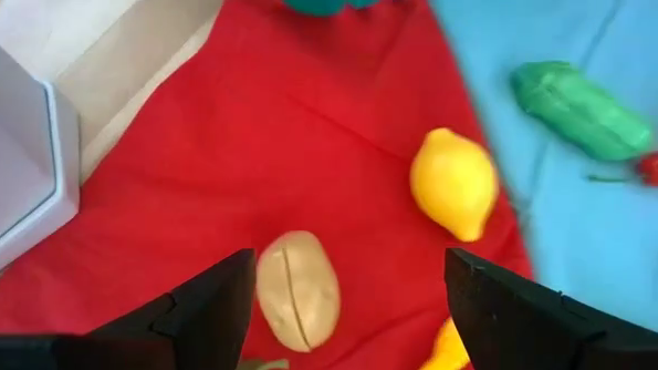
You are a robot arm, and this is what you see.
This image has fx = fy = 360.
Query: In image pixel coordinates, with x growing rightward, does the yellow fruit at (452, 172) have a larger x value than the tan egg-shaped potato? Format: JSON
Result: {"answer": "yes"}
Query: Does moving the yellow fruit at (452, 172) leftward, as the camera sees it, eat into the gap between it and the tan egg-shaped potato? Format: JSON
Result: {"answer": "yes"}
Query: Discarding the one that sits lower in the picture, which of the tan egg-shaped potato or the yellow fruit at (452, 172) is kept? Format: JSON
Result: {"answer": "the yellow fruit"}
